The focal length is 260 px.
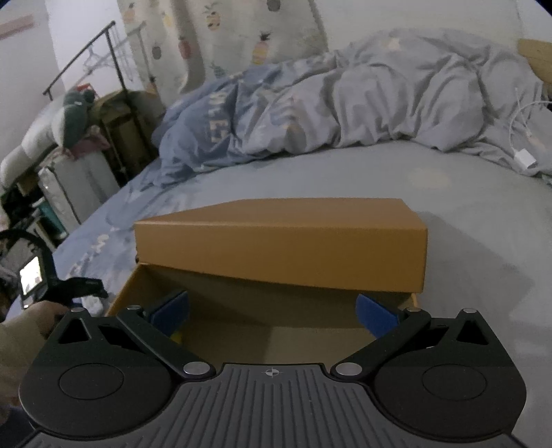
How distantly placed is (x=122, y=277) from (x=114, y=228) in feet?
0.924

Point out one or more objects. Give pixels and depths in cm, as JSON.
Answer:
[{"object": "open brown cardboard box", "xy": [276, 248], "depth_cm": 19.4}, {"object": "crumpled blue-grey duvet", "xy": [380, 103], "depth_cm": 61.4}]

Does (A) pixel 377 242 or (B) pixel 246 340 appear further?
(B) pixel 246 340

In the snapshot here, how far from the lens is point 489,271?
0.257 meters

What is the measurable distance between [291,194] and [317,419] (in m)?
0.511

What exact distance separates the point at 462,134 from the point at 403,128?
173 mm

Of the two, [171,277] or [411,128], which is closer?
[171,277]

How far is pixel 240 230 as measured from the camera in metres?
0.204

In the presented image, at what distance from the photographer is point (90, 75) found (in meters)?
1.234

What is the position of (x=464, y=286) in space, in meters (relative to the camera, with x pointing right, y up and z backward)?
(0.242, -0.070, -0.258)

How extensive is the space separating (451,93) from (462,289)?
1.810ft

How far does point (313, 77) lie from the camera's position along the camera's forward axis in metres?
0.717

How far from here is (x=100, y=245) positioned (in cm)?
60.1

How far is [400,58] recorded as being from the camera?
594mm

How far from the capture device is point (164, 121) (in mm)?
1097

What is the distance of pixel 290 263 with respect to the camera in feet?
0.632

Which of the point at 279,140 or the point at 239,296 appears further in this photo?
the point at 279,140

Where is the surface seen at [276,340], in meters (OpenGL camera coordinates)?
(0.003, -0.125, -0.280)
